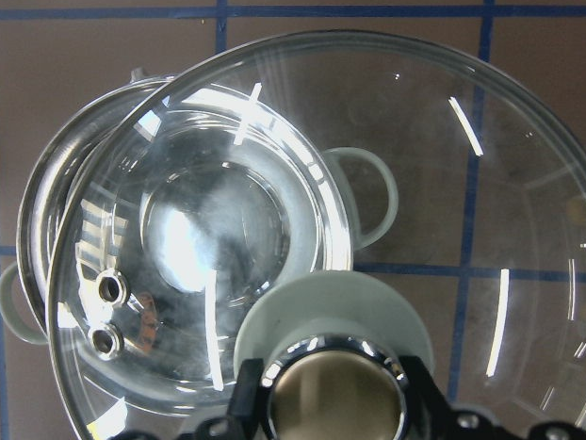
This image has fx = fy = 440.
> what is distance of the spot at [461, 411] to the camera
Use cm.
Somewhere near 11.2 centimeters.
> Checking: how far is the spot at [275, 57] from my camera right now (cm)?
19.2 centimeters from the camera.
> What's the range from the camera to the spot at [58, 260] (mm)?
Roughly 197 millimeters.
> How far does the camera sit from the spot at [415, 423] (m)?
I'd estimate 0.131 meters.
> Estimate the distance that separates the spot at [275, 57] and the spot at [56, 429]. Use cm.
About 48.3 centimeters apart.
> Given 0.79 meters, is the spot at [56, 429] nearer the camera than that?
Yes
